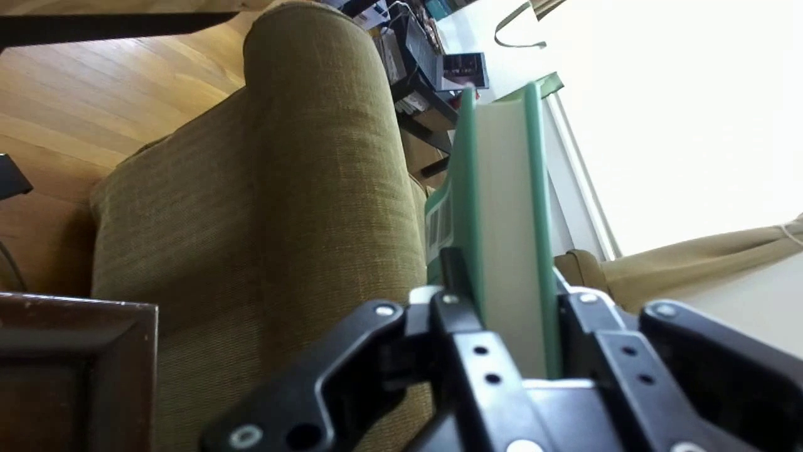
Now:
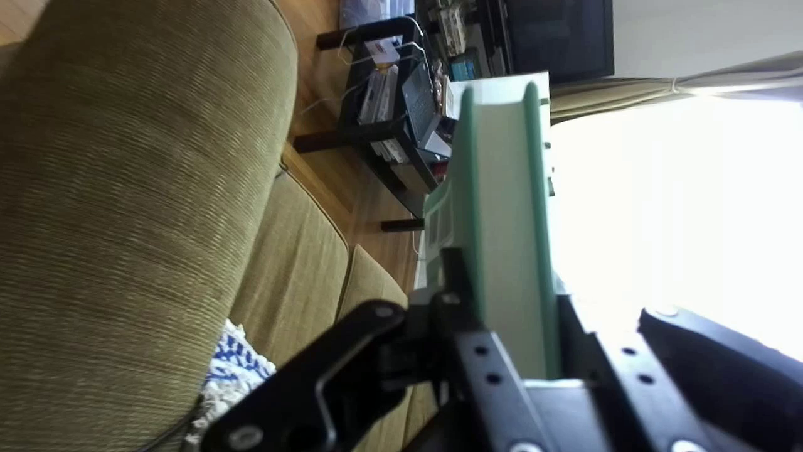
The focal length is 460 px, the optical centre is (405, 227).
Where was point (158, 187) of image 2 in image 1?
[373, 160]
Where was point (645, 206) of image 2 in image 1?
[648, 61]
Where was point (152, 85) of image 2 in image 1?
[343, 107]
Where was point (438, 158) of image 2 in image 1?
[453, 94]
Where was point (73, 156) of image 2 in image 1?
[333, 158]
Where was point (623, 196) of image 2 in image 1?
[625, 60]
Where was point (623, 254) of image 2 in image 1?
[642, 113]
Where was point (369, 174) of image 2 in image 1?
hidden
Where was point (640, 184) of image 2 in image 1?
[637, 44]
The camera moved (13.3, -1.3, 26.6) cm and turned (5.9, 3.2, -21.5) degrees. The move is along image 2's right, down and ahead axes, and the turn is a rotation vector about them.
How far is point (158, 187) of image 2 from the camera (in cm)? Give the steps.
Match in image 1: (373, 160)
Lens distortion: small
Without the rotation = (373, 160) rotated by (-5.9, -3.2, 21.5) degrees = (366, 195)
Parallax in x = 366 - 158 = 208 px
Pixels from centre = 366 - 405 = -39 px
Depth = (focal length * move right - pixels from centre * move ahead) / parallax = (460 * 13.3 - (-39) * 26.6) / 208 = (6118 - (-1037.4)) / 208 = 7155.4 / 208 = 34.4 cm
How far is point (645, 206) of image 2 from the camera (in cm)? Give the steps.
Match in image 1: (648, 61)
Lens distortion: small
Without the rotation = (648, 61) rotated by (-5.9, -3.2, 21.5) degrees = (645, 205)
Parallax in y = 205 - 206 = -1 px, too small to triangulate
Estimated depth ~ 238.0 cm
